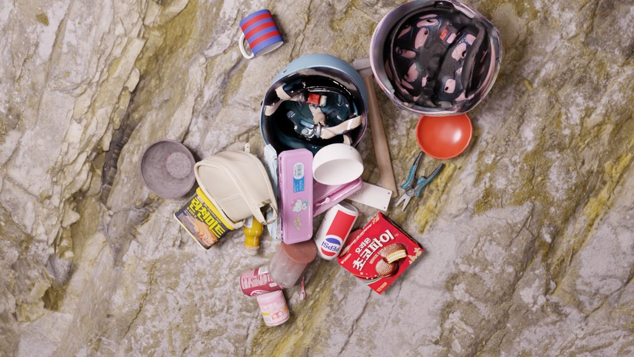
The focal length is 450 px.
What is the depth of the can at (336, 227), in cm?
107.9
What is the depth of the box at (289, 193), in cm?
100.3
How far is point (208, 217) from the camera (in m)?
1.084
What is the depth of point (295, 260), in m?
1.031
